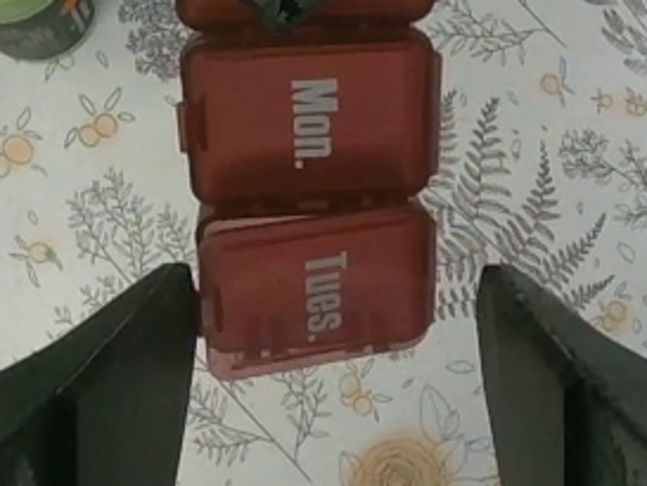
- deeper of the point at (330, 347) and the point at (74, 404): point at (330, 347)
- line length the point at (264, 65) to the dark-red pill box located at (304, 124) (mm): 11
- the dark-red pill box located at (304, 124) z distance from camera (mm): 142
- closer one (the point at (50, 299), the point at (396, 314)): point at (396, 314)
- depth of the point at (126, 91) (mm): 387
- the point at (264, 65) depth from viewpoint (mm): 137
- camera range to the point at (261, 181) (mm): 147
